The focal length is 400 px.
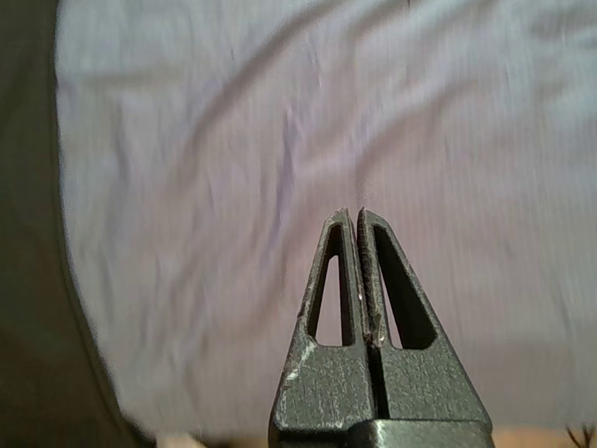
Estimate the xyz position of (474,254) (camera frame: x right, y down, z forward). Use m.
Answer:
(0.106, 0.018, 0.233)

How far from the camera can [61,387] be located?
254 mm

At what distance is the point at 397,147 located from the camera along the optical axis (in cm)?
25.4

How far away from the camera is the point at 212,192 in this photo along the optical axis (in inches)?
10.26

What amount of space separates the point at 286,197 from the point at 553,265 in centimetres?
16.8

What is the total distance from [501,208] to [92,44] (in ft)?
0.987

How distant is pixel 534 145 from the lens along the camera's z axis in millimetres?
246

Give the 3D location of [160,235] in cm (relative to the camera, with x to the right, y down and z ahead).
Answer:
(-8.8, 0.7, 26.0)

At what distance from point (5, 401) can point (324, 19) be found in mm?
323

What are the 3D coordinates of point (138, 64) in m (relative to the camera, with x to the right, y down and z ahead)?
(-0.112, -0.112, 0.285)

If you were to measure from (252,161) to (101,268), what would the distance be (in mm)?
119

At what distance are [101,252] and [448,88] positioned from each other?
25.2 centimetres

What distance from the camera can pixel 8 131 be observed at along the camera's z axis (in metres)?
0.276

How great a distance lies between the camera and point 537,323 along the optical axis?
227mm

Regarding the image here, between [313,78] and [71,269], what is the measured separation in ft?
0.663

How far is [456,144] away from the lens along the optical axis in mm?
251

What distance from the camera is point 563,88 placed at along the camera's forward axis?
0.834ft

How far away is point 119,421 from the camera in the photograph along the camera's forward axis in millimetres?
255
